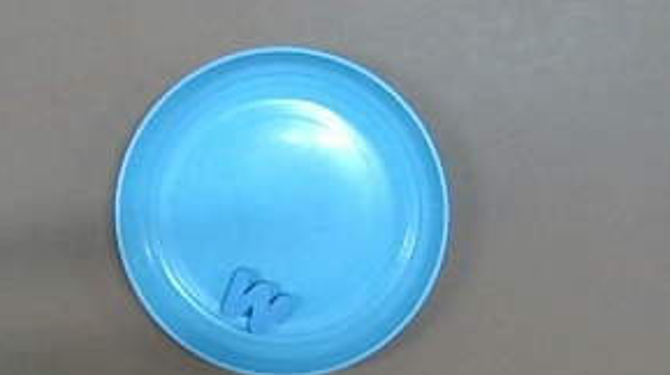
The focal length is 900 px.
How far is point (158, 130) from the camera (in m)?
0.539
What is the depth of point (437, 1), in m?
0.542
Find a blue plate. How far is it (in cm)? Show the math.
Pixel: (353, 153)
Endpoints: (164, 331), (397, 98)
Size in the image = √((397 − 164)² + (331 − 98)²) = 330 px
Physical size ≈ 19.7 cm
Depth = focal length × physical size / size in the image = 900 × 19.7 / 330 = 53.7 cm
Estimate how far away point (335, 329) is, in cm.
55.0
